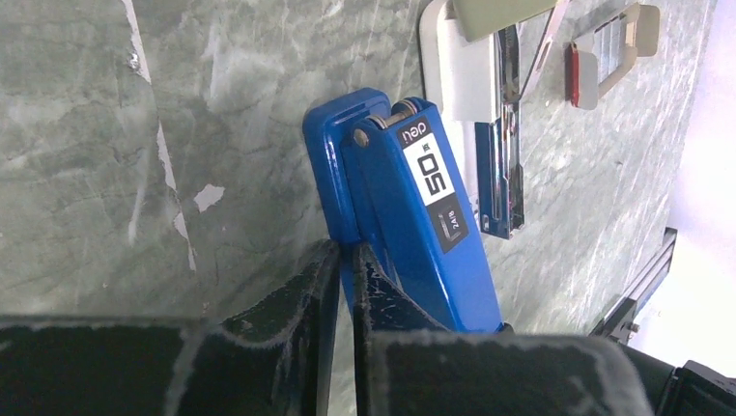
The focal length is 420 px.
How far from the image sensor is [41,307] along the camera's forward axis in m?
0.095

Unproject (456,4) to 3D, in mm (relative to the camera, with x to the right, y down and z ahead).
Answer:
(30, -69, 140)

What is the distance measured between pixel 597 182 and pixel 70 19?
35.0 centimetres

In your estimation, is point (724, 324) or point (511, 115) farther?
point (724, 324)

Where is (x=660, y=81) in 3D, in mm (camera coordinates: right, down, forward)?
(269, -117, 383)

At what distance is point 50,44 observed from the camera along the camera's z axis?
8.4 cm

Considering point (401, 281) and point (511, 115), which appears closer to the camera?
point (401, 281)

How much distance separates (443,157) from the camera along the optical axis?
0.125m

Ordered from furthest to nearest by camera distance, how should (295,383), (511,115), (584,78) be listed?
(584,78) → (511,115) → (295,383)

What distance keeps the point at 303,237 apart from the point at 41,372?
0.366ft

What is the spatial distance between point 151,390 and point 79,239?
0.276 ft

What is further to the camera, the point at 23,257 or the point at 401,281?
the point at 401,281

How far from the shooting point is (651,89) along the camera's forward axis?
0.371 m

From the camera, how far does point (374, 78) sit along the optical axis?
0.147 m

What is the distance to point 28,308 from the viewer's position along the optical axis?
9.3 cm

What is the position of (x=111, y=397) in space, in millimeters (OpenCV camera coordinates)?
(-19, 14, 31)

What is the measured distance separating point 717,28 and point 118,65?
2.172 feet

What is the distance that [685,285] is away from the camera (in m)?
0.633

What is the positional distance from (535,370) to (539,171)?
0.799ft

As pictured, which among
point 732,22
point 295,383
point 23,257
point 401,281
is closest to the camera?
point 295,383

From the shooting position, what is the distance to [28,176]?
87 mm

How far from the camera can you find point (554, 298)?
1.090 feet

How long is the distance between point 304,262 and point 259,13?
0.078m
